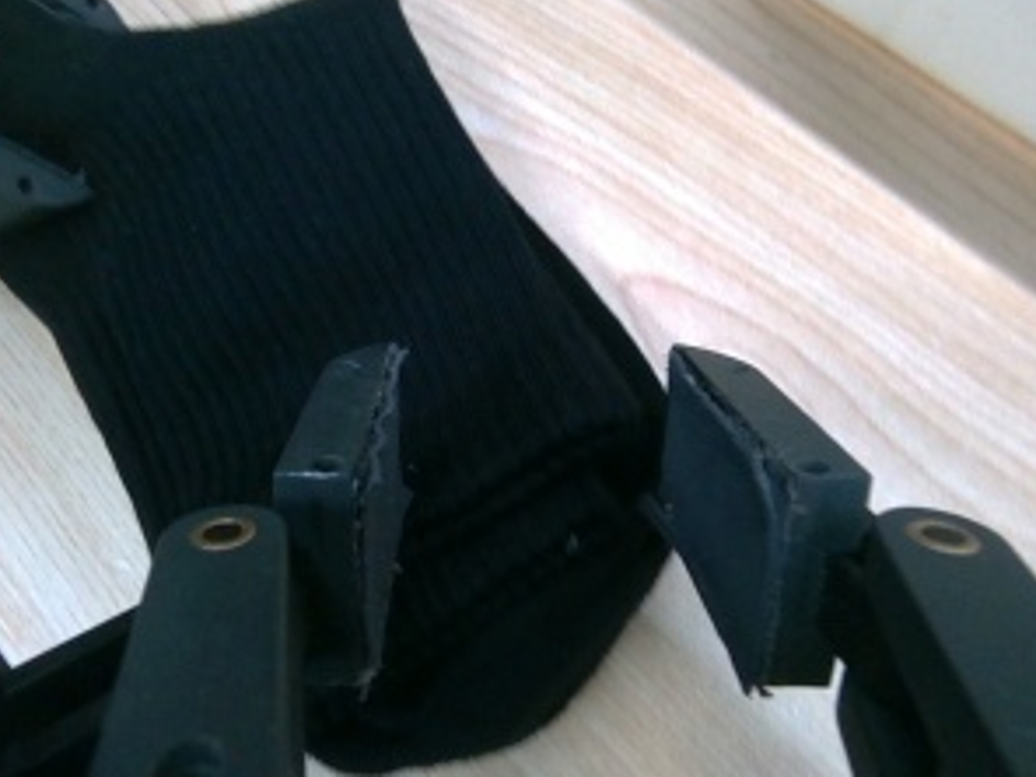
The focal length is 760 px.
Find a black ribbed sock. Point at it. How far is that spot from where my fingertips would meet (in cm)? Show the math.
Where the fingertips would meet: at (527, 400), depth: about 11.2 cm
Black ribbed sock: at (302, 229), depth: about 13.4 cm
Ahead = object depth - fingertip depth = 13.4 - 11.2 = 2.2 cm
Right of the fingertips: about -3.8 cm
Down from the fingertips: about -2.9 cm
Distance = sqrt(ahead^2 + right^2 + down^2) = sqrt(2.2^2 + (-3.8)^2 + (-2.9)^2) = 5.3 cm
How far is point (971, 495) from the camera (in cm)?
13.1
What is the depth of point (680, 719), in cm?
12.5
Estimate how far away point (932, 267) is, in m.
0.142
